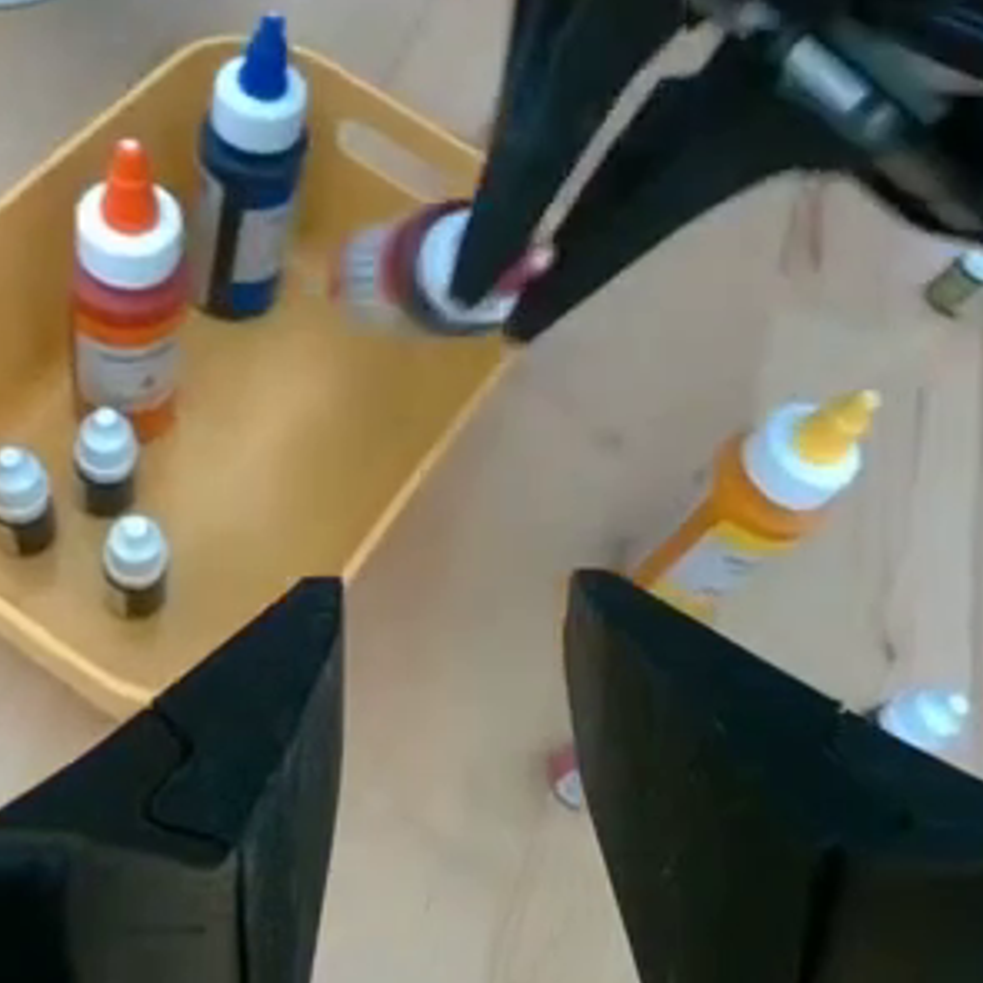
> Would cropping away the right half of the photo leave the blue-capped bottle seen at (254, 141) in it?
Yes
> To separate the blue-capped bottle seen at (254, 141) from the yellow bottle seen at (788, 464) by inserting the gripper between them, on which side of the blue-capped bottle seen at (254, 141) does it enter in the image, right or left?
Right
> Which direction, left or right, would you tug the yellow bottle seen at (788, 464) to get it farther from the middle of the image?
Right
